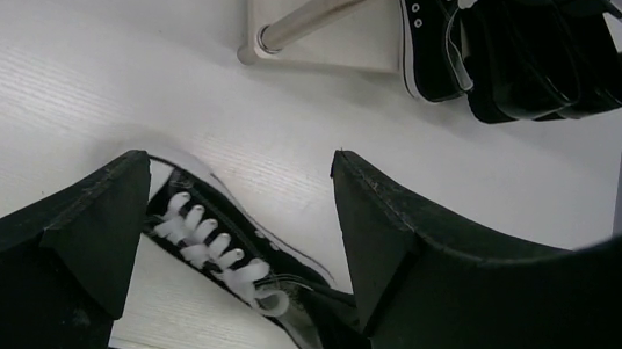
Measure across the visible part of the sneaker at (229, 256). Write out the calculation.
True span ~ 6.4 cm
Edges: (212, 280), (256, 221)
Span in pixels = sqrt((256 - 212)**2 + (280 - 221)**2) = 74 px
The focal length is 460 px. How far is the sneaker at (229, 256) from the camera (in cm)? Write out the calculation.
Depth = focal length * true span / span in pixels = 460 * 6.4 / 74 = 39.8 cm
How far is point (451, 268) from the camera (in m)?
0.06
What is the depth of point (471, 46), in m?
0.55
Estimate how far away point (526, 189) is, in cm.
67.6
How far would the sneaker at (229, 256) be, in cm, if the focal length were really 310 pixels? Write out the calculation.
Depth = focal length * true span / span in pixels = 310 * 6.4 / 74 = 26.8 cm
